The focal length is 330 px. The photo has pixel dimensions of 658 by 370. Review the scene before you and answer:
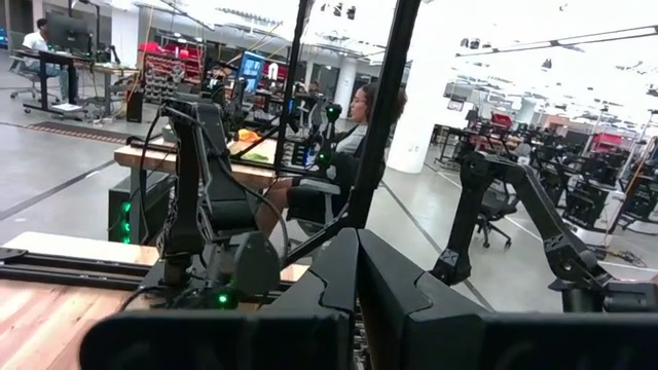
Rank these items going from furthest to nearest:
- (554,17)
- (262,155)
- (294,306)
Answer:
(554,17) → (262,155) → (294,306)

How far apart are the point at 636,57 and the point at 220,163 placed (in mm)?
5799

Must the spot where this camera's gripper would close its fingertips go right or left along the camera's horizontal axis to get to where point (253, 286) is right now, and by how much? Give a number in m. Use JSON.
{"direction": "left", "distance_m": 0.115}

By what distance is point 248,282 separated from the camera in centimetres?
44.3

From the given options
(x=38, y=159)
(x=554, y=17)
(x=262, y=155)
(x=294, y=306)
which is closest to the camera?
(x=294, y=306)

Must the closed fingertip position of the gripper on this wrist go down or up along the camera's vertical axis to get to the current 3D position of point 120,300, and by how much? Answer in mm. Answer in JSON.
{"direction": "down", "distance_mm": 210}

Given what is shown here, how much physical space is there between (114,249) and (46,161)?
395.7 cm

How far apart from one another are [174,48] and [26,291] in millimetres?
4952

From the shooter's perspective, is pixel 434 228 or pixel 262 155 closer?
pixel 262 155

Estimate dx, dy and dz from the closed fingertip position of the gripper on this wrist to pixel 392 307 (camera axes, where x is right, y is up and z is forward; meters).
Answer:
(0.002, -0.005, -0.043)

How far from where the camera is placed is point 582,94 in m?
4.659

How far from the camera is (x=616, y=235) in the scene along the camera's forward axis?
4.739m

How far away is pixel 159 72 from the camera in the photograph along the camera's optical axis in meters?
4.778

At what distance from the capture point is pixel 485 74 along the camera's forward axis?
16.627 feet

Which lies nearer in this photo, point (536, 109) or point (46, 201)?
point (46, 201)

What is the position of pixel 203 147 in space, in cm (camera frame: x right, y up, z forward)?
(-20.3, 6.4, 52.6)

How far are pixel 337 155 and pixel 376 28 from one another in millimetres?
3627

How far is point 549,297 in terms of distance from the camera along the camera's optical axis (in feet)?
9.714

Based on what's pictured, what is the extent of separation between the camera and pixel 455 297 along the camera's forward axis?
63 millimetres

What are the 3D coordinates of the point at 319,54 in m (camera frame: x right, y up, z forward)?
(-0.178, 1.984, 4.959)

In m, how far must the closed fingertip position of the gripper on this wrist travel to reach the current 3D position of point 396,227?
3.699

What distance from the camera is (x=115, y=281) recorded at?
70.2 centimetres

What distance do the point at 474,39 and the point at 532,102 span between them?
4.233ft

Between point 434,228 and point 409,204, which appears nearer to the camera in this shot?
point 434,228

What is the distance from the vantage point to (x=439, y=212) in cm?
441.7

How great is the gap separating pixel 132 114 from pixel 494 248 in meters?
5.727

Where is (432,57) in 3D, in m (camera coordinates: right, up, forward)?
(1.515, 1.961, 4.965)
